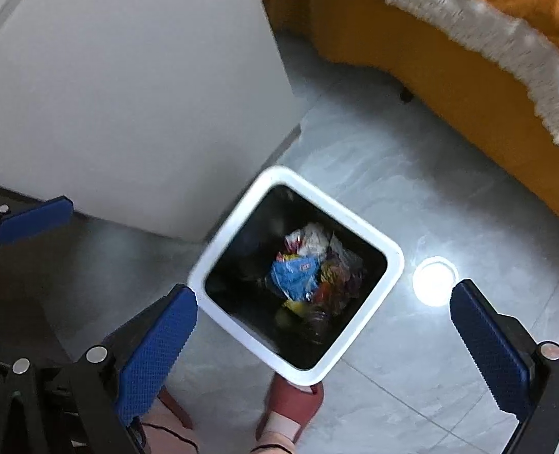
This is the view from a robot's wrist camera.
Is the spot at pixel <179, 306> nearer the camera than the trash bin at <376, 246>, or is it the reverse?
spot at pixel <179, 306>

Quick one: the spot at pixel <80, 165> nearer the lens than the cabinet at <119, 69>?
no

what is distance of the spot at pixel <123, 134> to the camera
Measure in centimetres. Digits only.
30.0

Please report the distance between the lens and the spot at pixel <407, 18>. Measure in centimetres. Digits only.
35.4

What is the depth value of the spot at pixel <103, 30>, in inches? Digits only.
7.7

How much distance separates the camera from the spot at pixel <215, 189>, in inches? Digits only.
21.4

